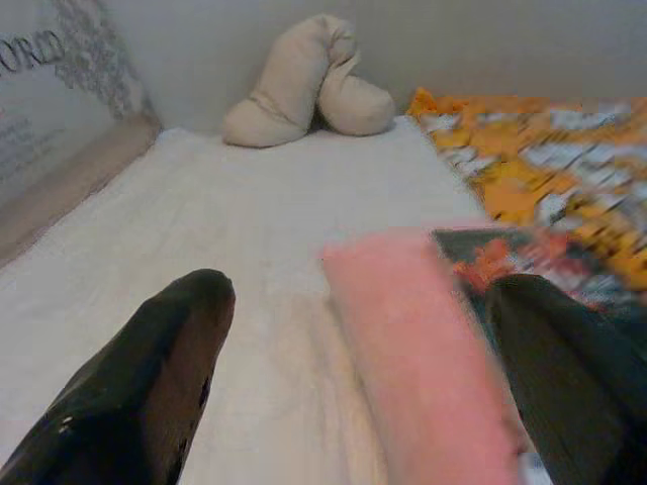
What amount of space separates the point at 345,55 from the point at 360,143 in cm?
24.3

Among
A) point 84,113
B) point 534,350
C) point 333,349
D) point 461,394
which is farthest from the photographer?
point 84,113

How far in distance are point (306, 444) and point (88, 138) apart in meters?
0.94

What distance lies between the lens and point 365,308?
36.2cm

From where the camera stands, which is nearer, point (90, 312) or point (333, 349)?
point (333, 349)

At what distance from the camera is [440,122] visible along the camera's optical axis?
3.667 ft

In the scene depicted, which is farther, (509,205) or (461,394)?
(509,205)

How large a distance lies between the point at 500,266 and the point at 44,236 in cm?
77.1

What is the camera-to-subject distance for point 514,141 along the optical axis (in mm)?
950

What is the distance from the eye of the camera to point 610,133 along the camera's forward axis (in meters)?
0.96

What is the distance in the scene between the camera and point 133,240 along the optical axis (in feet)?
2.32

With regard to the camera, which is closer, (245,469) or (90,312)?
(245,469)

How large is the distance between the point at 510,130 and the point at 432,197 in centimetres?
40.0

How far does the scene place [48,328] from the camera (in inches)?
20.66

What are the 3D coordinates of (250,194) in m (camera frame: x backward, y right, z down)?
(-0.834, -0.155, -0.101)

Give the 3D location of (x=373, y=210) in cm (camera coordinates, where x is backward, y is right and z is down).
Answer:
(-74.2, 8.3, -6.1)

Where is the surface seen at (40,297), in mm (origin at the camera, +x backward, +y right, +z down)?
(-586, -408, 75)

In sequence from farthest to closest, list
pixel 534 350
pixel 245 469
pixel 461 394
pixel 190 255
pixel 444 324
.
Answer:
pixel 190 255 → pixel 245 469 → pixel 444 324 → pixel 461 394 → pixel 534 350

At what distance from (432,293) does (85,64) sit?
1073 millimetres

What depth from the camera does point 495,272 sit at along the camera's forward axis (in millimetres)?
327

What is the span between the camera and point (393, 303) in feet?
1.11

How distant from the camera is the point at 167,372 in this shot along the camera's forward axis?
6.5 cm

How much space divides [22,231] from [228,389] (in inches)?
22.72
